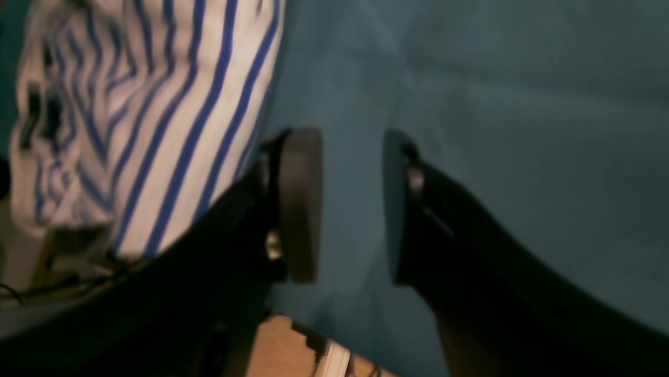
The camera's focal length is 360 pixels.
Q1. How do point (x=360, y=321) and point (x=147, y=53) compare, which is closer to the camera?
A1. Closer: point (x=360, y=321)

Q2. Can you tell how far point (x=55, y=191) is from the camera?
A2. Approximately 291 millimeters.

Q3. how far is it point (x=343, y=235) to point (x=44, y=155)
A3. Somewhere around 253 millimeters.

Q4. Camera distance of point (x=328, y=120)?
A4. 216 millimeters, roughly.

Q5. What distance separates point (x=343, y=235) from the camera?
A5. Approximately 205 millimeters.

